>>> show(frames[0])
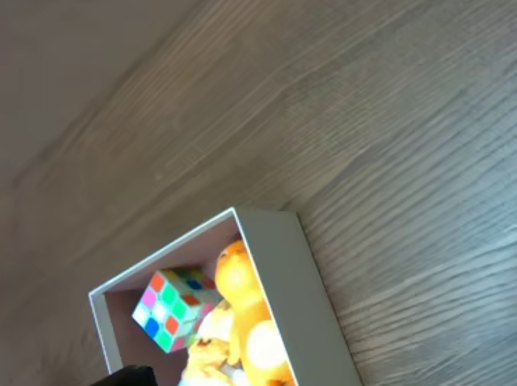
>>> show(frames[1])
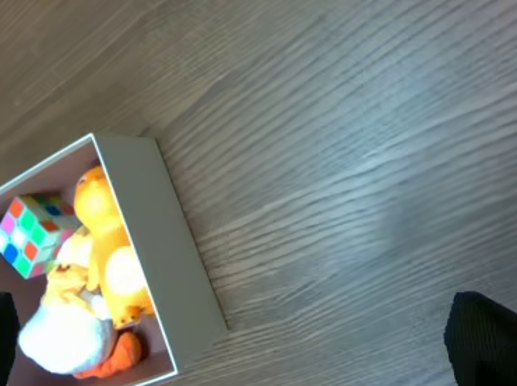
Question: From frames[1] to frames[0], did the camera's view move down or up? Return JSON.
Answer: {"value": "up"}

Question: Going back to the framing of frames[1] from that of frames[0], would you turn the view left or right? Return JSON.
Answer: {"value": "right"}

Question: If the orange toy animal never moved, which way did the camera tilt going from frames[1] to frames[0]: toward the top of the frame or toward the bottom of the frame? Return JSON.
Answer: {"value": "toward the top of the frame"}

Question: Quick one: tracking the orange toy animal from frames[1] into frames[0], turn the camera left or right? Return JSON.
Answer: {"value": "right"}

